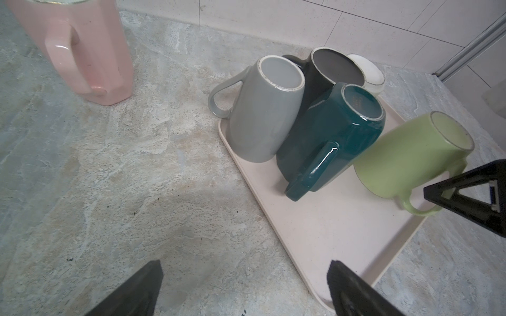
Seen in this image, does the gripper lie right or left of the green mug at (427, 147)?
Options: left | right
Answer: left
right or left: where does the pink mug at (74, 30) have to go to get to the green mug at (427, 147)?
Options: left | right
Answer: right
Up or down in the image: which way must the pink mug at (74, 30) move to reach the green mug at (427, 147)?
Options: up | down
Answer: down
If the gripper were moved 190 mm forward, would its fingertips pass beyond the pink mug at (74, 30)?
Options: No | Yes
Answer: Yes
